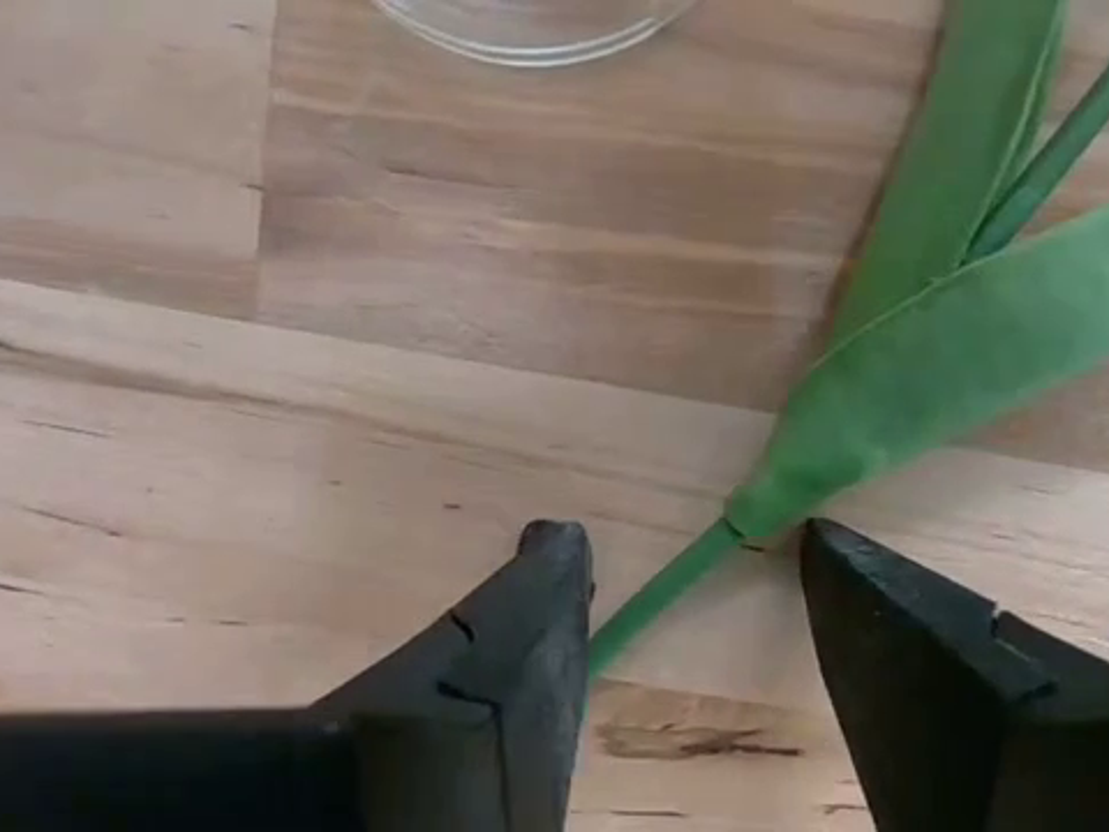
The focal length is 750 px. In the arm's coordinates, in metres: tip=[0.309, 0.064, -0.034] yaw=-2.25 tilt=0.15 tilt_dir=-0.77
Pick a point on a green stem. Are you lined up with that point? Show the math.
Green stem: pixel (673, 585)
Going straight down, the gripper lands at: (712, 544)
Offset right in the image ≈ -0.007 m
Offset up in the image ≈ 0.002 m
Image right, in the arm's axes = (cos(yaw), sin(yaw)) = (cos(-2.25), sin(-2.25)) = (-0.628, -0.778)
Image up, in the arm's axes = (-sin(yaw), cos(yaw)) = (0.778, -0.628)
Move = offset right · image right + offset up · image up = -0.007 · (-0.628, -0.778) + 0.002 · (0.778, -0.628) = (0.006, 0.004) m
New position = tip + move = (0.309, 0.064) + (0.006, 0.004) = (0.315, 0.068) m
Length of the move = √(0.006² + 0.004²) = 0.007 m
Lined up (within 0.02 m)? 0.007 < 0.02, so yes
